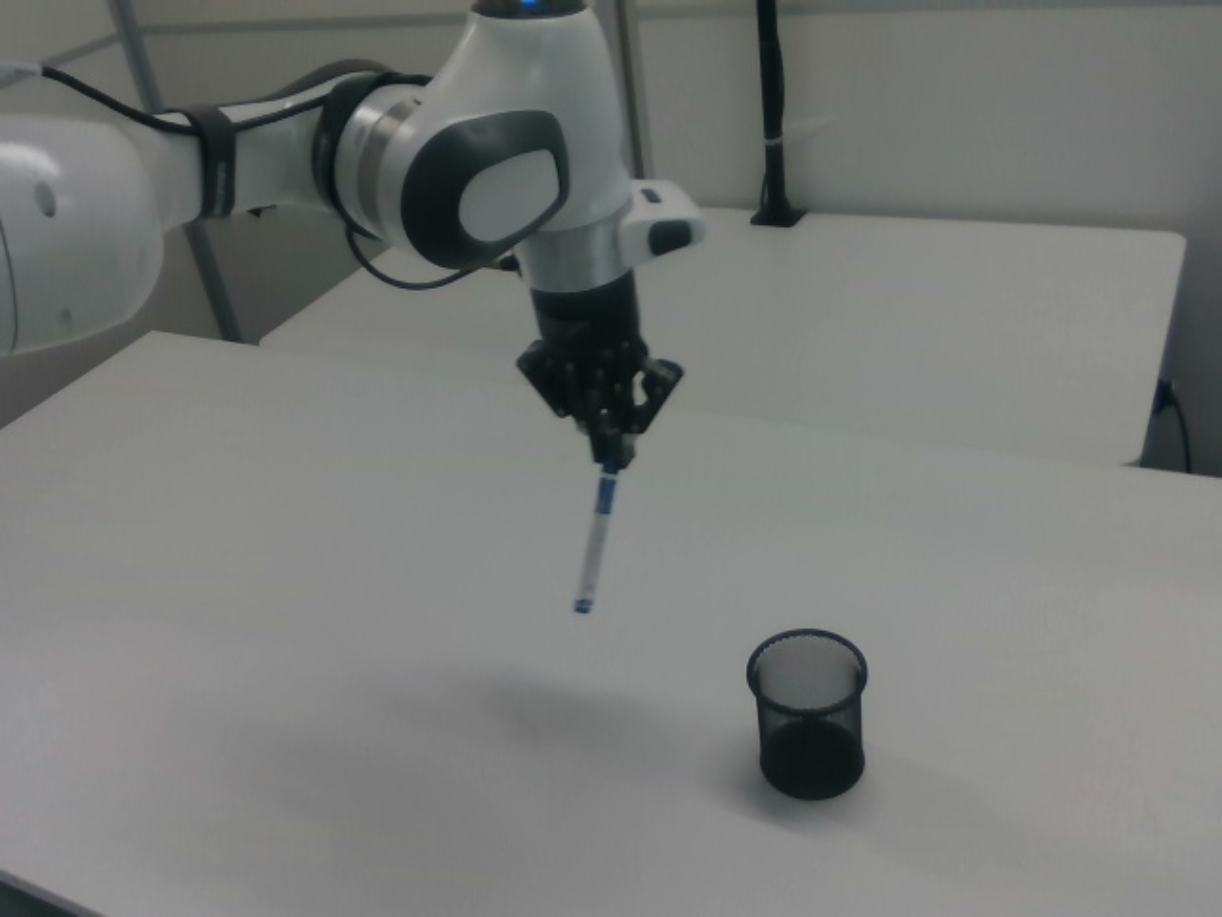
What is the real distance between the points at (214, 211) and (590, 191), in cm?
22.8
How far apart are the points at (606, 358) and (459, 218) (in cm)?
20.7
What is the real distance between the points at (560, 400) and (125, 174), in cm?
40.8
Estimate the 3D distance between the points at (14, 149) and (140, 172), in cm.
5.7
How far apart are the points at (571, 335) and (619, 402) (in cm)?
8.1
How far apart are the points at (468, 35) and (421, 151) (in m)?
0.086
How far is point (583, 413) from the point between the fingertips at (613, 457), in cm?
5.4
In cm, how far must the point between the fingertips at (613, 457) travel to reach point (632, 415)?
5.9
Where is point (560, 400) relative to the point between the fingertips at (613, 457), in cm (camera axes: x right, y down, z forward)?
-4.1, -4.4, -3.1
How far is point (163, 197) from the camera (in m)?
0.571
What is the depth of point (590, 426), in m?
0.897
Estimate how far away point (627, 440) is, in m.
0.890
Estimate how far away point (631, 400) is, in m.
0.881
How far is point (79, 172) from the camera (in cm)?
51.9
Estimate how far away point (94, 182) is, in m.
0.522
